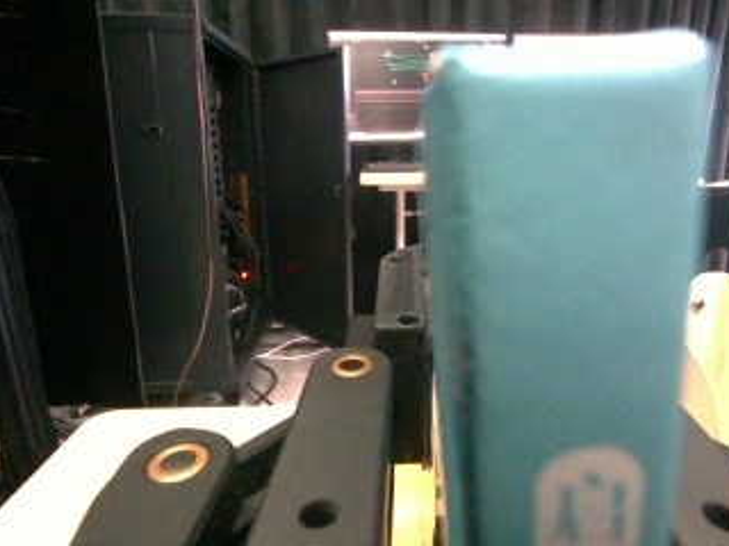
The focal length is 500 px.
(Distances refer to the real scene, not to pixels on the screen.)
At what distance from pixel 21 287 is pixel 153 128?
538mm

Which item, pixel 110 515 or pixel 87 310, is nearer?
pixel 110 515

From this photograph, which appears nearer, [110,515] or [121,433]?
[110,515]

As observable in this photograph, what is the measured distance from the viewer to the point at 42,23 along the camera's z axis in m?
1.173

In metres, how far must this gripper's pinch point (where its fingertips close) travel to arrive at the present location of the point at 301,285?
1.840

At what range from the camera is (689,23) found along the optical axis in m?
1.907

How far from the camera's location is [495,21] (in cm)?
191.7

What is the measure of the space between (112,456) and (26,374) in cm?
98.4

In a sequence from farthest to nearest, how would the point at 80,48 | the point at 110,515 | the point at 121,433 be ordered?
the point at 80,48 → the point at 121,433 → the point at 110,515

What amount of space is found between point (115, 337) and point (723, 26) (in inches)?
98.64

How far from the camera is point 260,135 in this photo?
202.5 cm

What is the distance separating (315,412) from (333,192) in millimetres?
1641

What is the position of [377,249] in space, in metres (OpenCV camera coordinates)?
(0.059, -0.102, 2.116)

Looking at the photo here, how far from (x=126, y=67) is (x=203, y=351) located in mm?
850

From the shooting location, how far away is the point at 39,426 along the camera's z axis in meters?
1.244

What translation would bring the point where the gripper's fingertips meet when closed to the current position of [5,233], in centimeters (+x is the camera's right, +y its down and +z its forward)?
(-82.7, -9.8, 107.2)

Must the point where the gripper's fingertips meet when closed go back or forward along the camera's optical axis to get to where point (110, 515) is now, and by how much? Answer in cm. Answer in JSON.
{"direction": "back", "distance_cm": 5.6}

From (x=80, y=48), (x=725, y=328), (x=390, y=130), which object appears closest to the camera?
(x=725, y=328)

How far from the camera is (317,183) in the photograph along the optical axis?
1749 millimetres

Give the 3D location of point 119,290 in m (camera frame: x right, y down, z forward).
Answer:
(-0.645, 0.046, 1.366)

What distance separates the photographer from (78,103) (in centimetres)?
123.1

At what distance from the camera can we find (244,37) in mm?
1996

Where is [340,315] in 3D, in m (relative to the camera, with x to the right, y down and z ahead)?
(-0.079, 0.148, 1.749)

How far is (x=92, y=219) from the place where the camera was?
4.251 ft

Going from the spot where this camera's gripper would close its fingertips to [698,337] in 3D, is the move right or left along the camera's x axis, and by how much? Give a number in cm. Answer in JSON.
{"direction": "right", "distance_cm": 19.9}

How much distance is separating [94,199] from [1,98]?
0.904ft
